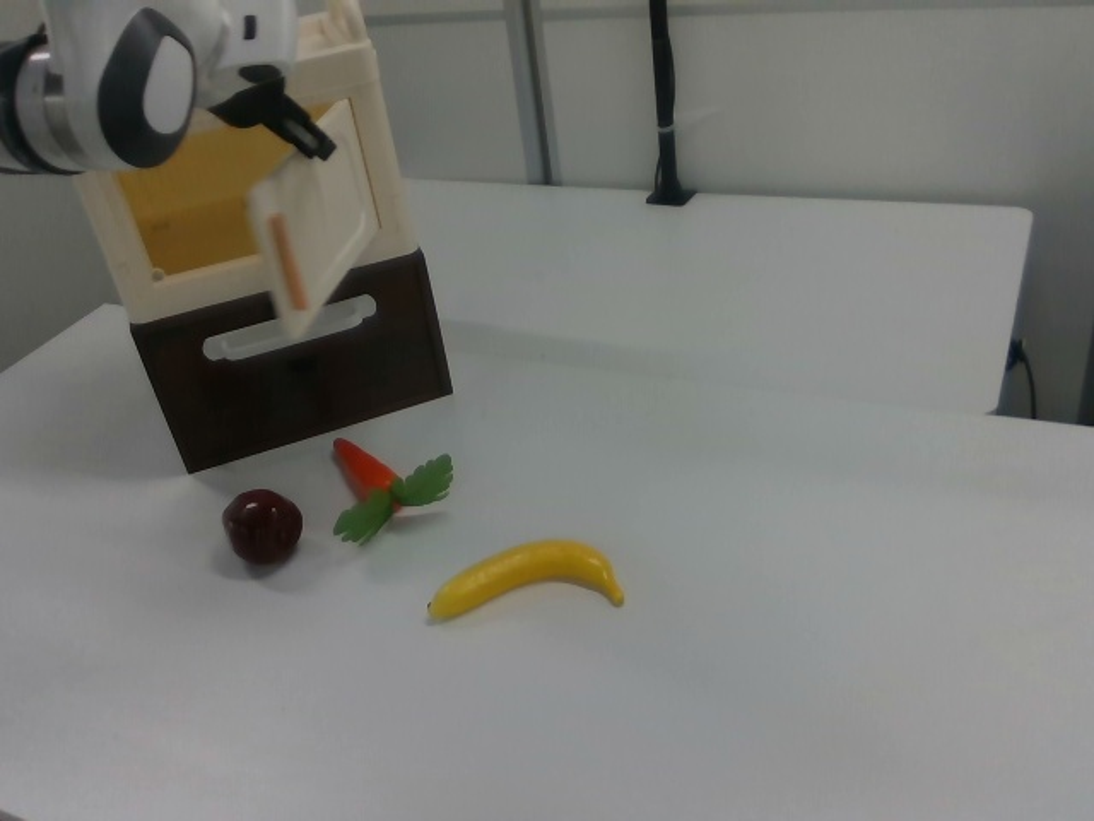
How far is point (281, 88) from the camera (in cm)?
92.1
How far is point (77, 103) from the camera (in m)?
0.737
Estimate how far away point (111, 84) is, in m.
0.735
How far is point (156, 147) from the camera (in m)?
0.771
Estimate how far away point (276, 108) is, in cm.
92.4
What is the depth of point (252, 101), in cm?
90.1
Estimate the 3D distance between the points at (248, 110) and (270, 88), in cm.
2.8
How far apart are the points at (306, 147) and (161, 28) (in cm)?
20.6
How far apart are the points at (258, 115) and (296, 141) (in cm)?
8.3
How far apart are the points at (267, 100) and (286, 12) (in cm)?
8.9
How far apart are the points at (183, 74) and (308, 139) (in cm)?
18.3
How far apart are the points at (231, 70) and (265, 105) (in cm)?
7.3
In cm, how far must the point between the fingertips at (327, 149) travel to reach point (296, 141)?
6.4
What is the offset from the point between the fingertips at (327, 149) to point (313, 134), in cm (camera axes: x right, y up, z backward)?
1.0, -1.2, 10.5
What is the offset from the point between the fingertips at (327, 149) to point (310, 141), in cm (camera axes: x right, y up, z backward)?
0.7, -1.9, 10.6
